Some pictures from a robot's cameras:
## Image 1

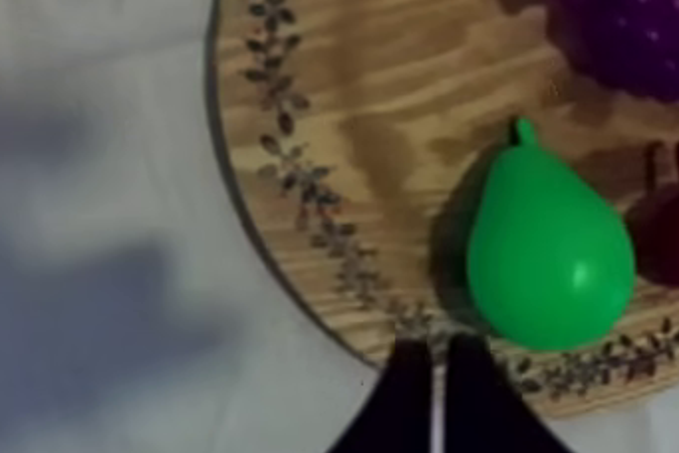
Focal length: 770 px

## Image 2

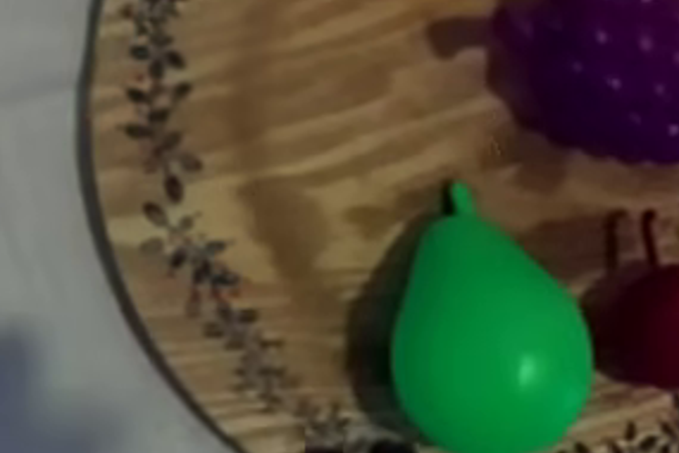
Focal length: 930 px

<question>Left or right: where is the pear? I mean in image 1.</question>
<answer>Right</answer>
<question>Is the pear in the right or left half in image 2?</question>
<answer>Right</answer>
